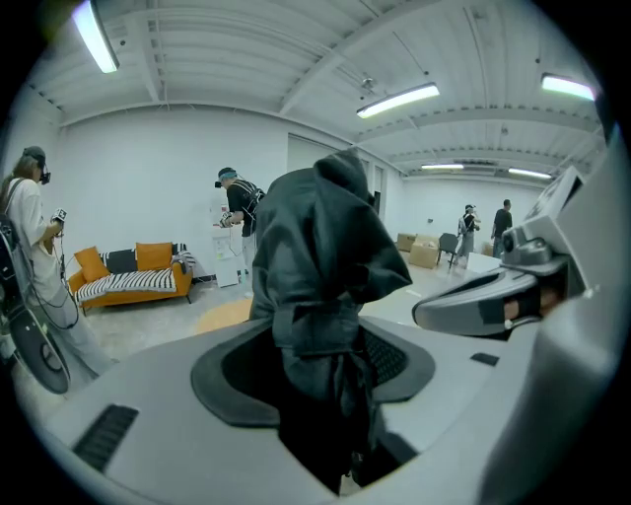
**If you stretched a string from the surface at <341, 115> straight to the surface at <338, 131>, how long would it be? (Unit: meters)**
0.45 m

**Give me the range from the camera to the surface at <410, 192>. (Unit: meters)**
4.71 m

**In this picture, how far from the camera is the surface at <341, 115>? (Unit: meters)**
2.12 m

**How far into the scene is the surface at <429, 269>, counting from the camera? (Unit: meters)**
2.67 m

